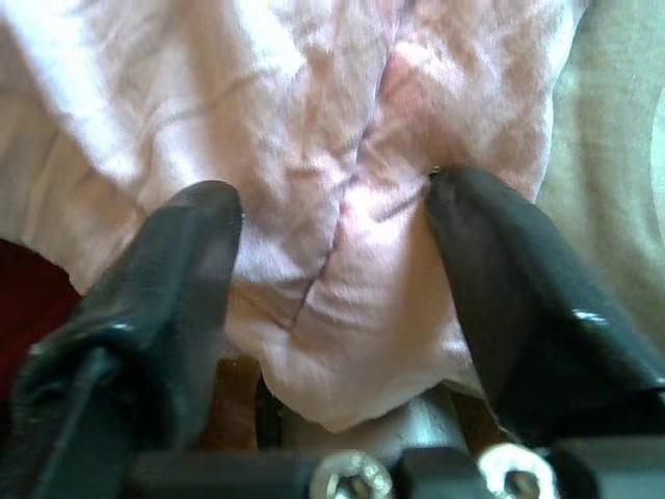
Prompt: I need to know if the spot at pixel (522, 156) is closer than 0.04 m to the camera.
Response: No.

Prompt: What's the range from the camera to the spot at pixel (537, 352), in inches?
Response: 2.4

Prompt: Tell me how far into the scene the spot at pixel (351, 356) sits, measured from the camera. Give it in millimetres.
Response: 109

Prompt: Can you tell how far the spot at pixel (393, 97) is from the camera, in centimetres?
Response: 9.3

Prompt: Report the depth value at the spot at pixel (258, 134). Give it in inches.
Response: 3.8

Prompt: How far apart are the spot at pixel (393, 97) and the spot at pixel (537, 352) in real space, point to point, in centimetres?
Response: 6.1

